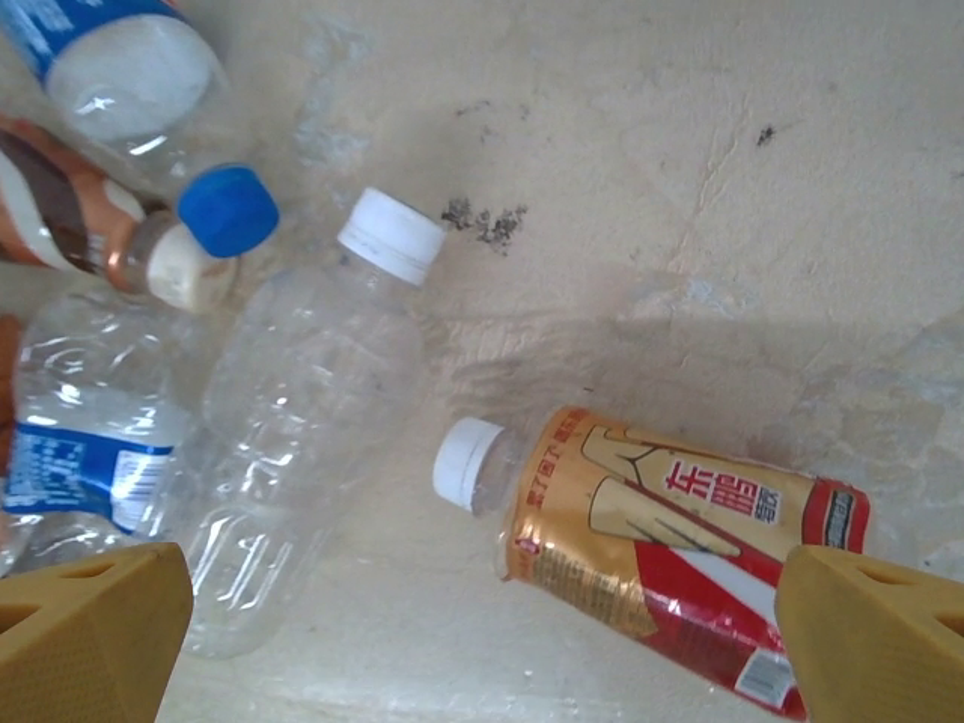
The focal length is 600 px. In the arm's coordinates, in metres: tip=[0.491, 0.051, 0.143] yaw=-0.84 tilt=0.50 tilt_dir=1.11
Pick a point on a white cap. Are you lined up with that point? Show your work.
White cap: at (386, 232)
Spot straight below the gripper: (538, 474)
Offset right in the image ≈ -0.046 m
Offset up in the image ≈ 0.071 m
Image right, in the arm's axes = (cos(yaw), sin(yaw)) = (cos(-0.84), sin(-0.84)) = (0.667, -0.745)
Image up, in the arm's axes = (-sin(yaw), cos(yaw)) = (0.745, 0.667)
Move = offset right × image right + offset up × image up = -0.046 × (0.667, -0.745) + 0.071 × (0.745, 0.667) = (0.022, 0.082) m
Target = tip + move = (0.491, 0.051) + (0.022, 0.082) = (0.513, 0.133) m
Distance to move = √(0.022² + 0.082²) = 0.085 m
Lined up (within 0.02 m)? 0.085 ≥ 0.02, so no
